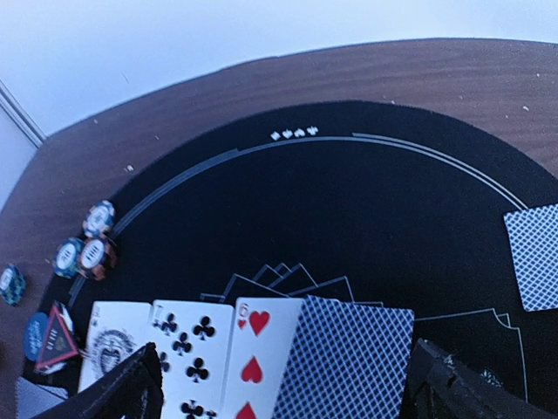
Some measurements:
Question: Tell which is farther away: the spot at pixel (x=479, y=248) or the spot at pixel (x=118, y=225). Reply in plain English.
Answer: Probably the spot at pixel (x=118, y=225).

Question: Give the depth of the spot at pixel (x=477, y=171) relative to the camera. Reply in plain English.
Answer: Maybe 18.0 cm.

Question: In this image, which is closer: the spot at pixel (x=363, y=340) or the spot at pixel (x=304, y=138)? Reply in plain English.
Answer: The spot at pixel (x=363, y=340) is the nearer one.

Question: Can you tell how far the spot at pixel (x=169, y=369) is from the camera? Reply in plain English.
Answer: It's roughly 15.3 cm from the lens.

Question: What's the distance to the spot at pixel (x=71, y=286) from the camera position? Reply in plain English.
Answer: Depth: 21.4 cm.

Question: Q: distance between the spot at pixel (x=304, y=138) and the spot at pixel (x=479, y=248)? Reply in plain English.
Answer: 15.9 cm

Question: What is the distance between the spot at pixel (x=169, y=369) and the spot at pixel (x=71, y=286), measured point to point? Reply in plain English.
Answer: About 13.8 cm.

